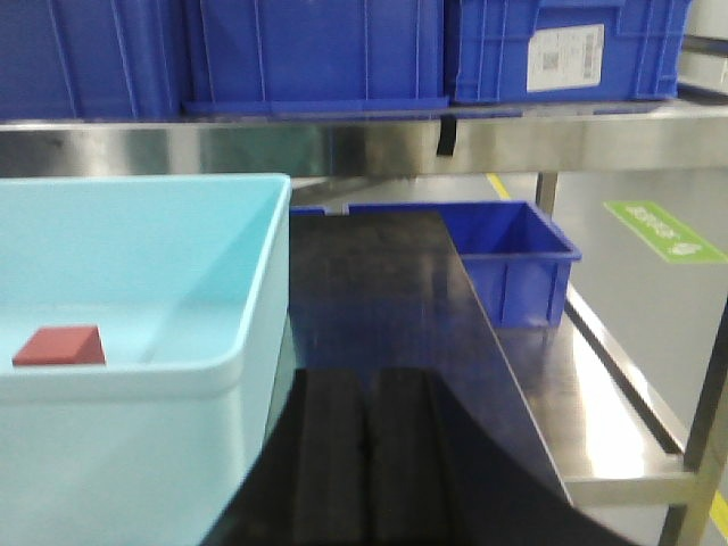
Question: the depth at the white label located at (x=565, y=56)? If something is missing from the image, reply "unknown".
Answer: about 736 mm

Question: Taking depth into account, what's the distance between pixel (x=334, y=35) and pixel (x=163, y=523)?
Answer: about 619 mm

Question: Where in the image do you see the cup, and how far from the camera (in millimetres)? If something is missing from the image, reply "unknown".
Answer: unknown

